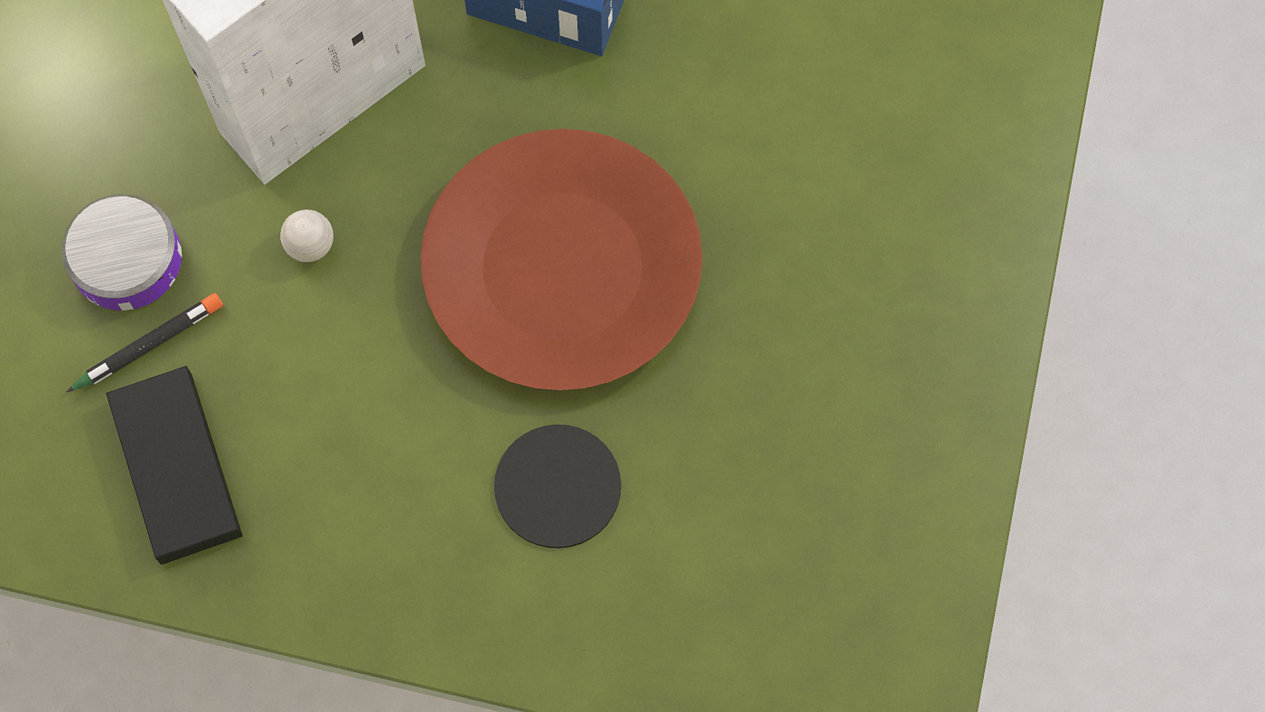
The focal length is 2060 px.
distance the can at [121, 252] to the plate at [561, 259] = 1.1 ft
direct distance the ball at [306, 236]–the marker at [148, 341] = 0.5 ft
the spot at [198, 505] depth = 4.9 ft
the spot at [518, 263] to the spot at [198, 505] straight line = 1.0 ft
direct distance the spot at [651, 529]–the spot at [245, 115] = 1.4 ft
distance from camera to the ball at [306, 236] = 5.1 ft
